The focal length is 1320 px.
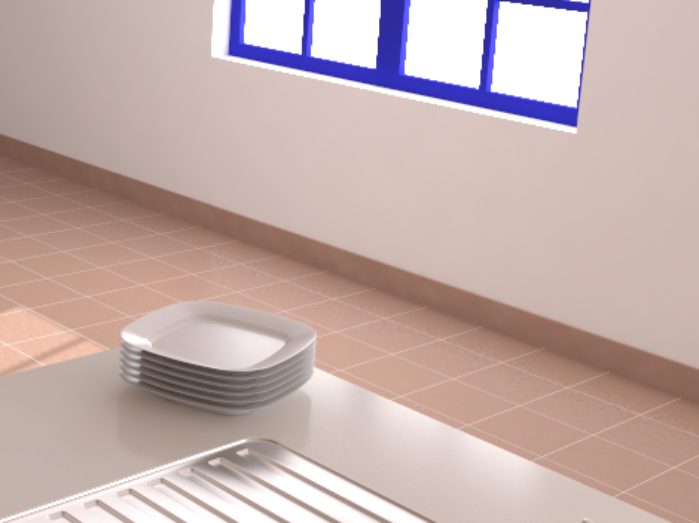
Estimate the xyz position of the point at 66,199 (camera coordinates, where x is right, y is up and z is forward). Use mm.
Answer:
(-1238, 266, 5685)

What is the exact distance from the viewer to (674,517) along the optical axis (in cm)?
332

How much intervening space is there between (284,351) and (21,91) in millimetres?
4882

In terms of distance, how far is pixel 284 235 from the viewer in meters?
5.13

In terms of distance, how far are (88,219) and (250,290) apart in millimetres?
1063

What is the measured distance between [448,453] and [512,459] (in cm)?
7

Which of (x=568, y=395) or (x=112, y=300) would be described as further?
(x=112, y=300)

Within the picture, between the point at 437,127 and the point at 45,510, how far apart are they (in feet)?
10.8

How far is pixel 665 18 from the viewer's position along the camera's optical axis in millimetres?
3911

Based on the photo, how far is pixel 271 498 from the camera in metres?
1.46

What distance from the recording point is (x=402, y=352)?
423cm

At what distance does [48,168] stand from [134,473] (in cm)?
489

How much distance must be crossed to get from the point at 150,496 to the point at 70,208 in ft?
14.0

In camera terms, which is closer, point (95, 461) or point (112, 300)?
point (95, 461)

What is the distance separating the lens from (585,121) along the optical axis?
4149 mm

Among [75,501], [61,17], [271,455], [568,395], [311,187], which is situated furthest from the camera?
[61,17]

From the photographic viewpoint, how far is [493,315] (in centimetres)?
451

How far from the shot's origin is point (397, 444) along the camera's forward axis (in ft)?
5.30

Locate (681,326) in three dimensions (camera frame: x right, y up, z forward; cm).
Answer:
(97, -18, 405)

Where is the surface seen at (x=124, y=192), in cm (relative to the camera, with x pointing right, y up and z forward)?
(-100, 30, 579)

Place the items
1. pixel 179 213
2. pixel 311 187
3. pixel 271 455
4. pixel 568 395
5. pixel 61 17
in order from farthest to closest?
1. pixel 61 17
2. pixel 179 213
3. pixel 311 187
4. pixel 568 395
5. pixel 271 455

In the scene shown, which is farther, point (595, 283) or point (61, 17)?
point (61, 17)

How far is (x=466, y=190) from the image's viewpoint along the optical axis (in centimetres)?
451
